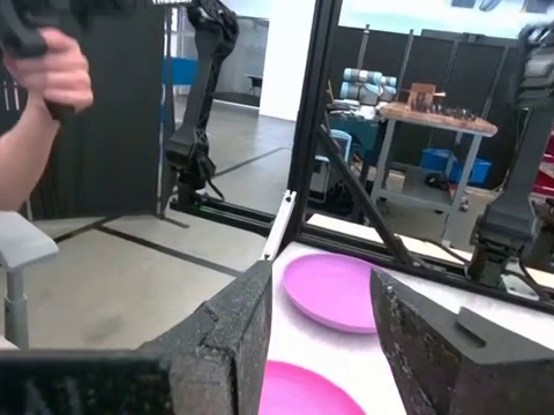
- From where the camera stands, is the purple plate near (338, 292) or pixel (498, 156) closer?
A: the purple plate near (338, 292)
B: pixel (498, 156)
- A
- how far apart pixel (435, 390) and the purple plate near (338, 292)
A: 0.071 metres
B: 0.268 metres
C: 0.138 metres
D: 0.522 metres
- D
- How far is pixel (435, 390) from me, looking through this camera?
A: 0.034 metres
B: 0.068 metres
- B
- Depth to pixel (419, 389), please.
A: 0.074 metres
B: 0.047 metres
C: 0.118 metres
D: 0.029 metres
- A
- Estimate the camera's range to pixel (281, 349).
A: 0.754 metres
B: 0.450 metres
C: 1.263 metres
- B
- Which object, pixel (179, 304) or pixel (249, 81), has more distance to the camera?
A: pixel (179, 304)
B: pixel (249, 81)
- B
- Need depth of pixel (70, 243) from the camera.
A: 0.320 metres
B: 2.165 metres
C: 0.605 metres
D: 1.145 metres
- B
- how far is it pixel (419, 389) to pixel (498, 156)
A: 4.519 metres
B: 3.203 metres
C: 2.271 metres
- A
